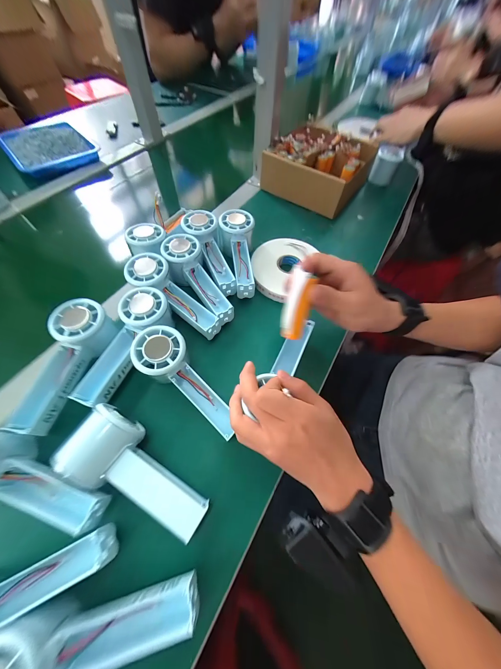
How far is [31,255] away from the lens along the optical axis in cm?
82.9

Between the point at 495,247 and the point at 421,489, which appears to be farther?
the point at 495,247

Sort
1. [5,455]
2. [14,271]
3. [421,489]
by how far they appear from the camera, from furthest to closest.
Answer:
[14,271]
[421,489]
[5,455]

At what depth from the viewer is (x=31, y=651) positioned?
0.148 meters

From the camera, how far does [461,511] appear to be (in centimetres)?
24.8

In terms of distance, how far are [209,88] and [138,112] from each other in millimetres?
438

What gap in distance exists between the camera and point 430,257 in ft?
2.176

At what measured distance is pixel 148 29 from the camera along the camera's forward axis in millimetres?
737

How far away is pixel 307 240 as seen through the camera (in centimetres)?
44.1

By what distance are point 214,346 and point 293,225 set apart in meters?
0.298

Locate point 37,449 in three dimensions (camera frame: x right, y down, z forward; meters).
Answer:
(-0.231, 0.124, 0.240)

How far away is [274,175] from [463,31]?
2429 mm

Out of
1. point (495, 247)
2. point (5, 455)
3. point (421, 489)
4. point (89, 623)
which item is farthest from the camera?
point (495, 247)

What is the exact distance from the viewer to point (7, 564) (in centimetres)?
20.7

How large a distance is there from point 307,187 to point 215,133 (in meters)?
0.918

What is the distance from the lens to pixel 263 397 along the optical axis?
192mm

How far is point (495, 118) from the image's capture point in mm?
370

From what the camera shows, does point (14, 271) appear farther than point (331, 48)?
No

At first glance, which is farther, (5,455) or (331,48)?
(331,48)

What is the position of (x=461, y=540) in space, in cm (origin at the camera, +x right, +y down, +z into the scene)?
(24.1, 23.4, 25.3)

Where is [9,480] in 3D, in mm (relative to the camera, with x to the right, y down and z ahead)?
(-226, 137, 208)

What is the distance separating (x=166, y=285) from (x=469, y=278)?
98.6cm

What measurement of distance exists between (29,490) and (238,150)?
1.551 meters
